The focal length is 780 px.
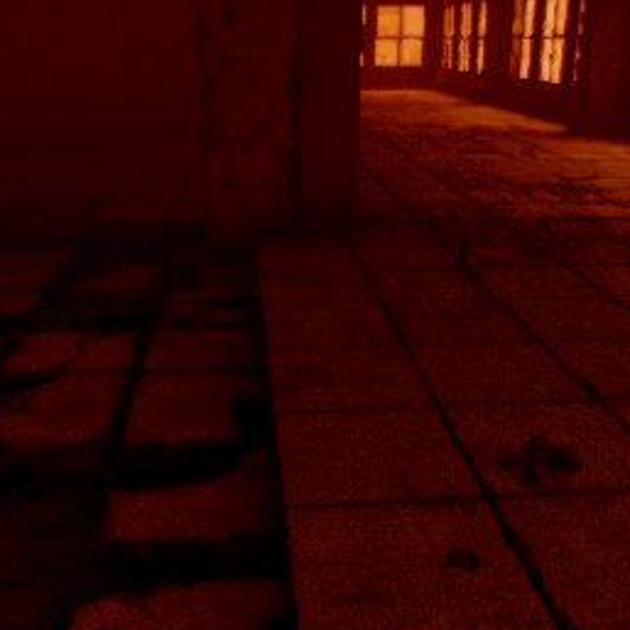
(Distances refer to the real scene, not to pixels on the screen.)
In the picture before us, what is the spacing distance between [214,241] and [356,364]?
2.27m

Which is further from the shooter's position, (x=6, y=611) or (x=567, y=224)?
(x=567, y=224)

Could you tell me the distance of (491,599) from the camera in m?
1.73

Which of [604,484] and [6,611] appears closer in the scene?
[6,611]

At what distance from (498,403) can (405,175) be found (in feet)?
15.5

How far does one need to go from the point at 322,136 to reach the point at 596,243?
181 cm

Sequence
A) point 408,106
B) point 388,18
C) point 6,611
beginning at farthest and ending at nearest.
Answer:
point 388,18, point 408,106, point 6,611

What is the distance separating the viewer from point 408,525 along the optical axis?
6.54ft

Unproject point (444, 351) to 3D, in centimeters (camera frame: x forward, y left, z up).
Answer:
(310, -51, -14)

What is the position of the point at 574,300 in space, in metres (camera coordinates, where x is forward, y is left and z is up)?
(3.72, -1.24, 0.07)

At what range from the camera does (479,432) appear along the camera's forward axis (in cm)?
246

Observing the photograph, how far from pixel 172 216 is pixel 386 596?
405 centimetres

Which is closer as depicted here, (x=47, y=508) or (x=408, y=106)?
(x=47, y=508)

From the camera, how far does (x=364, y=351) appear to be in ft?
10.2

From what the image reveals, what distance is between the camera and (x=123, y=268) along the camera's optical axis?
14.9 feet

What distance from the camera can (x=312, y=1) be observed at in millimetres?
4584

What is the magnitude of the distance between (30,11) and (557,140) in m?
6.44

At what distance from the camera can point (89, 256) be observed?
5.02 metres

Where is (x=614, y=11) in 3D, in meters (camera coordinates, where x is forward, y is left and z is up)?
(9.62, -3.69, 3.76)

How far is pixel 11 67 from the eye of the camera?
917 centimetres

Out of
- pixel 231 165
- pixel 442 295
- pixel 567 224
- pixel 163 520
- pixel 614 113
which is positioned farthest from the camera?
pixel 614 113

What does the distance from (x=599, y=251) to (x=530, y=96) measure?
30.4 ft

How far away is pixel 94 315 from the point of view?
13.0 feet
